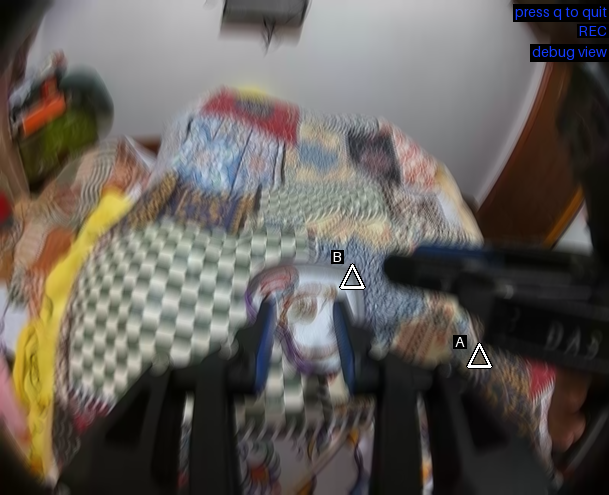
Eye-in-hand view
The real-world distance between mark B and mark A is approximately 0.166 m.
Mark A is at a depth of 0.171 m.
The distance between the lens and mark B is 0.204 m.
